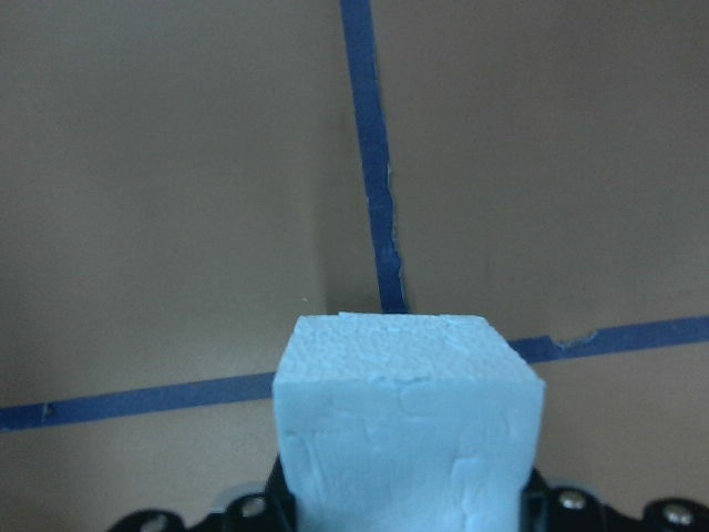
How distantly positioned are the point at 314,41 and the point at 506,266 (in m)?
0.102

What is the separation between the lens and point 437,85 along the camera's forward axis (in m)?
0.174

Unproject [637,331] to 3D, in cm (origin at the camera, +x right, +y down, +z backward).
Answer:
(10.0, 2.4, -18.4)

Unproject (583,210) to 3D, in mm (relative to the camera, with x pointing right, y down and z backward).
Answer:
(78, -19, -178)

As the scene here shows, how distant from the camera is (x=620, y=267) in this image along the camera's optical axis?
0.180 meters

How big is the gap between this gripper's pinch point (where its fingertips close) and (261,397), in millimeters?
59

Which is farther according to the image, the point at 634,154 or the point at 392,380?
the point at 634,154

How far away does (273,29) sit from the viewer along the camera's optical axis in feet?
0.568

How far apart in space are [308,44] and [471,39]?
2.14 inches

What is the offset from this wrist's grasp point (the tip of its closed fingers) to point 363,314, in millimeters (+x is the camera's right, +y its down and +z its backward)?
(-9, -42, -10)

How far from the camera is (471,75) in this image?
6.79 inches

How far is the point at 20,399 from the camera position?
0.199 meters

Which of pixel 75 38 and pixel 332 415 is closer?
pixel 332 415

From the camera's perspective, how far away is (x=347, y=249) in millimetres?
184

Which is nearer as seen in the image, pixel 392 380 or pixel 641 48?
pixel 392 380

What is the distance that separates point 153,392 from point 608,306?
0.559 feet

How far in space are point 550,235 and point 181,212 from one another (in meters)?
0.131

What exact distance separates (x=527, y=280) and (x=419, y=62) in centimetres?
8.4

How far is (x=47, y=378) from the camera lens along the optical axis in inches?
7.76

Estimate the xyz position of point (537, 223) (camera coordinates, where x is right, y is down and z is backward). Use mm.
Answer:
(63, -15, -179)

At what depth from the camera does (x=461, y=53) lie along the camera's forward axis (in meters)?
0.172

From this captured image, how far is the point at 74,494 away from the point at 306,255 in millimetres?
135

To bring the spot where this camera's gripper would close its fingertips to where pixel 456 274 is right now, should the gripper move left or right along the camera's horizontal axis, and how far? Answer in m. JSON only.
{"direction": "right", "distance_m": 0.024}

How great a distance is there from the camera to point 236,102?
17.8 centimetres

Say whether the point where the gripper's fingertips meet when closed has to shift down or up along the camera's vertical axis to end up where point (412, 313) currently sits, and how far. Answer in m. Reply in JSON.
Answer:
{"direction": "up", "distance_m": 0.041}
